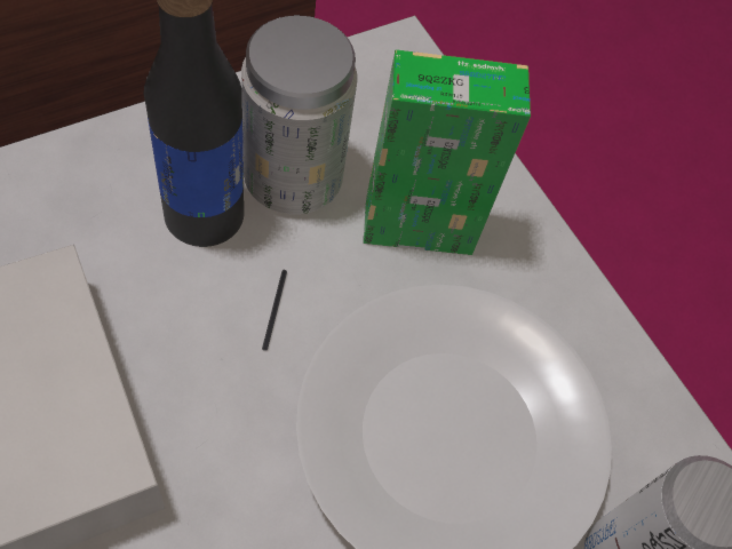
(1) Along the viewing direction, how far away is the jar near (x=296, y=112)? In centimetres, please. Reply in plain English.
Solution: I'd estimate 56.9cm.
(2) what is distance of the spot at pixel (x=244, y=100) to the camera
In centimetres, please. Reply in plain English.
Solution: It's 59.1cm away.
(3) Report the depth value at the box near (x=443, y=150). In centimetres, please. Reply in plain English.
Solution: I'd say 56.4cm.
